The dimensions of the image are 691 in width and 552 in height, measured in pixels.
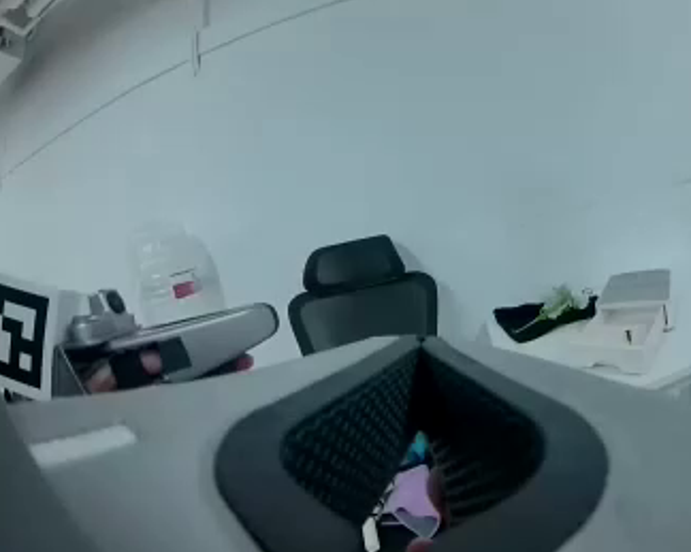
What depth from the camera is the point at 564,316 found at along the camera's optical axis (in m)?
0.868

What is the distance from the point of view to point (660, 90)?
0.696 m

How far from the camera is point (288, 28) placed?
112.0cm

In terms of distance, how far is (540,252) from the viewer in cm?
100.8

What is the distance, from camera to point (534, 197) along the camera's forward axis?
97.0 centimetres

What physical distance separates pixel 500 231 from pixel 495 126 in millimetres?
381

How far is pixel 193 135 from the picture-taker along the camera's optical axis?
136.3 cm

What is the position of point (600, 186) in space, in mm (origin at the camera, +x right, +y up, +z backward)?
(893, 274, -880)

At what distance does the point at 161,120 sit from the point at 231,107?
43.7 centimetres

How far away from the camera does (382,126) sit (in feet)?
3.562

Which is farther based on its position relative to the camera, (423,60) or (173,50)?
(173,50)

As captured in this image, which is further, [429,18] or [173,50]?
[173,50]

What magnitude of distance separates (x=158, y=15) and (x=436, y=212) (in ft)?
5.879

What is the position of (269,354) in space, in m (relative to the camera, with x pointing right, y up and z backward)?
(-0.323, -0.338, -1.449)

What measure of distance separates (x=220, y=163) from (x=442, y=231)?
3.184 ft

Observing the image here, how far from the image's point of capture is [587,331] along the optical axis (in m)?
0.703

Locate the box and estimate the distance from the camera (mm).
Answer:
[632, 305], 626 mm
